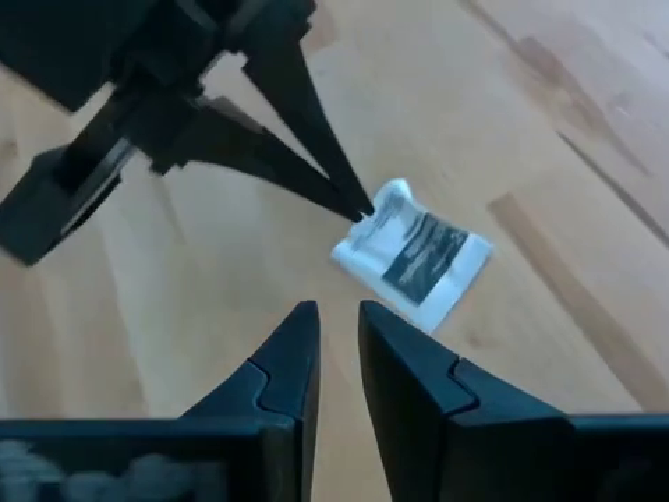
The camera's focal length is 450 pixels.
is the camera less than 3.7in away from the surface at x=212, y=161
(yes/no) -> No.
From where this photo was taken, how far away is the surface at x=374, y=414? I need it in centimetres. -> 9.5
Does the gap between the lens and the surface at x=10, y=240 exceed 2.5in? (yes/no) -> Yes.
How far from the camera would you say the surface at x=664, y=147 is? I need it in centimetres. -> 18.9
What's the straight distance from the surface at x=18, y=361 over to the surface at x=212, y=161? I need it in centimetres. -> 17.9
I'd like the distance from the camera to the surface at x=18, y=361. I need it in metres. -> 0.232
